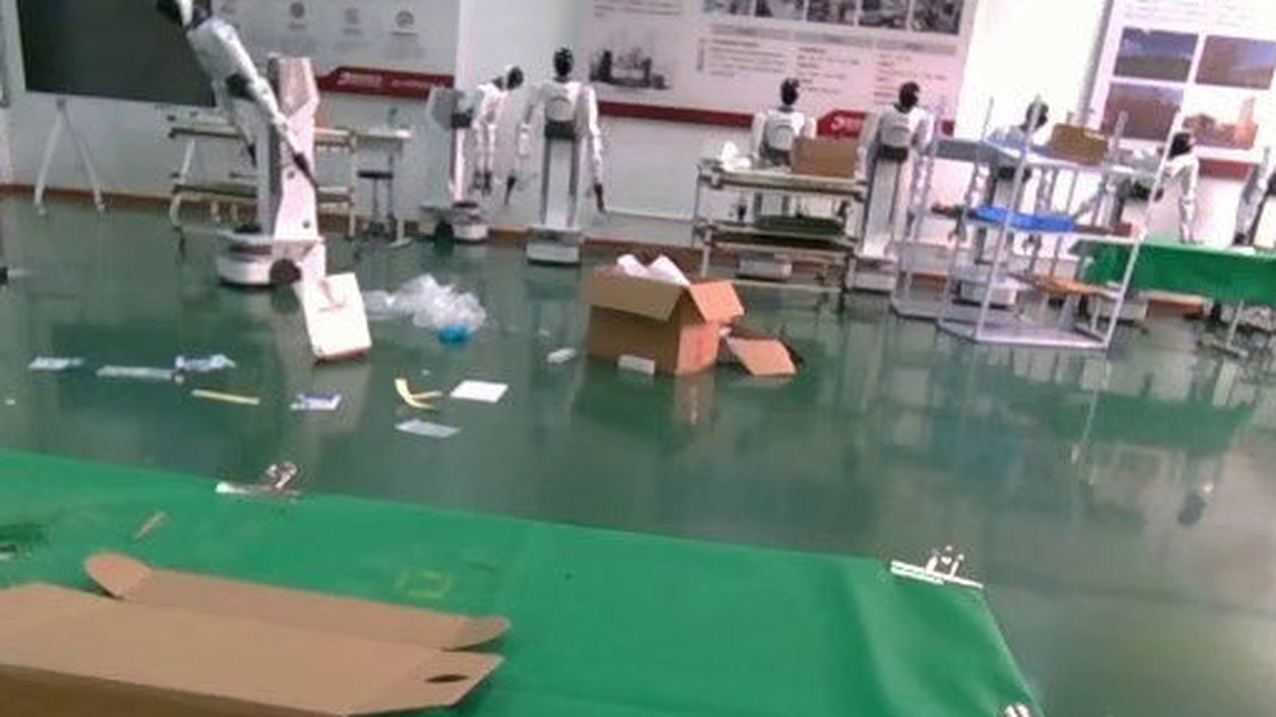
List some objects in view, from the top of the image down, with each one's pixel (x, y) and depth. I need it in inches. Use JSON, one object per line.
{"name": "white humanoid robot", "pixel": [468, 123], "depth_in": 270.0}
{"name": "white humanoid robot", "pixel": [775, 131], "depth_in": 253.2}
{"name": "white humanoid robot", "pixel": [573, 138], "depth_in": 265.5}
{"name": "white humanoid robot", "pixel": [890, 141], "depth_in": 245.5}
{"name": "clear plastic bag", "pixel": [430, 303], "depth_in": 200.6}
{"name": "open cardboard box", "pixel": [667, 323], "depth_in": 171.7}
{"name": "metal binder clip", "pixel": [945, 563], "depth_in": 34.1}

